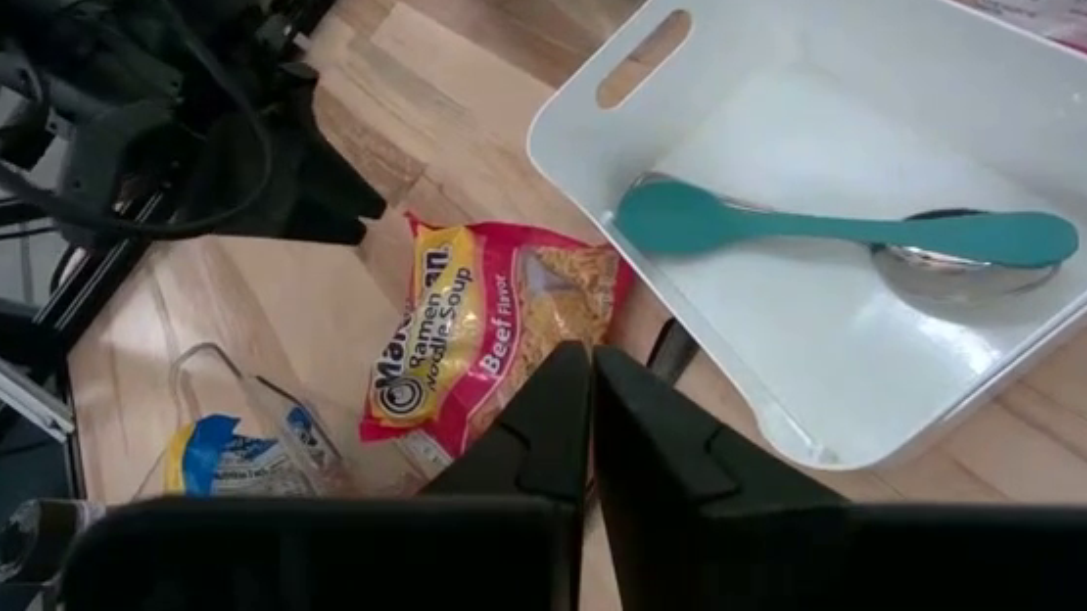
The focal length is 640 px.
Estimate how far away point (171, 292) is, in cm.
59.2
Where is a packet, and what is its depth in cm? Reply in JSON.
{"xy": [516, 288], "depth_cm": 29.9}
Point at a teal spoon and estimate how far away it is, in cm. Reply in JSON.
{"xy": [676, 220], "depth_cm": 30.5}
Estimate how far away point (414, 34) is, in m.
0.532
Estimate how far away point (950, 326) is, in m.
0.238
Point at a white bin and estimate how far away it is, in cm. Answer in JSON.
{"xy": [847, 100], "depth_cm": 29.6}
